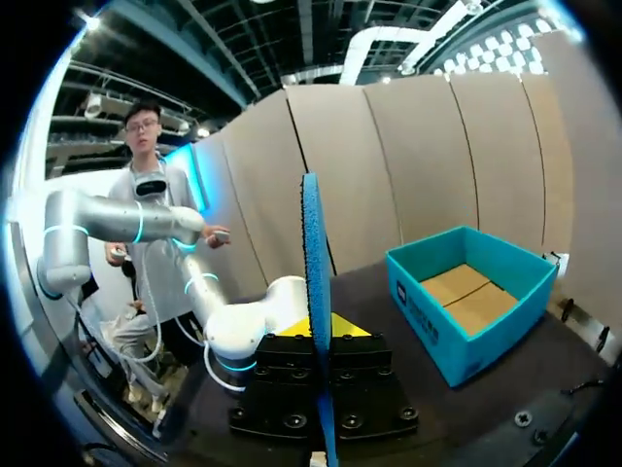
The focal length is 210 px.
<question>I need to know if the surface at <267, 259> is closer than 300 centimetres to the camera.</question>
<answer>yes</answer>
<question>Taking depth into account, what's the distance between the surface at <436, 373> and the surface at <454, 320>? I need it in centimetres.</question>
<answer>approximately 14.4 centimetres</answer>
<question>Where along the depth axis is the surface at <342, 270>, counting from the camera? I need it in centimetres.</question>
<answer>approximately 163.9 centimetres</answer>
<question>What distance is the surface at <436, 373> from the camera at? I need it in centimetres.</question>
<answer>approximately 29.0 centimetres</answer>
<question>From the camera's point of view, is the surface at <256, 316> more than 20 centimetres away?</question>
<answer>yes</answer>
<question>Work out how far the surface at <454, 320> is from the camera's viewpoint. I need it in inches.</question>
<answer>approximately 9.8 inches</answer>
